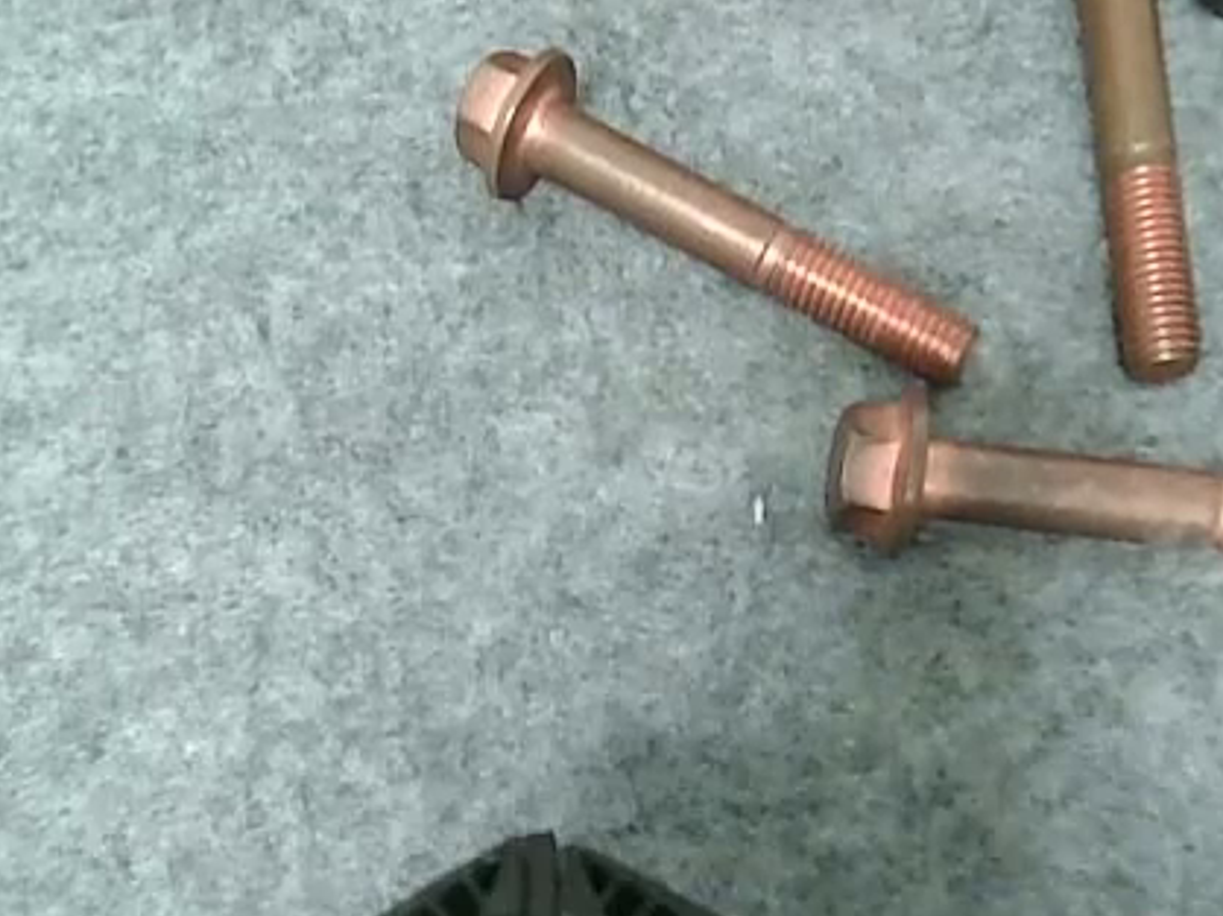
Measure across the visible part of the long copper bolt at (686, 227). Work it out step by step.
Real size ~ 6.4 cm
Endpoints: (467, 82), (872, 350)
Size in the image = sqrt((872 - 467)**2 + (350 - 82)**2) = 486 px
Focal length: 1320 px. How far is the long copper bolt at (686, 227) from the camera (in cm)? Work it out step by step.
Depth = focal length * real size / size in the image = 1320 * 6.4 / 486 = 17.4 cm
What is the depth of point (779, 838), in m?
0.160
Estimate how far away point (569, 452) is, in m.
0.176
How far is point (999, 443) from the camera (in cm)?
17.3
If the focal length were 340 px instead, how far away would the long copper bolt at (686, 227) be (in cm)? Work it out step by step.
Depth = focal length * real size / size in the image = 340 * 6.4 / 486 = 4.5 cm
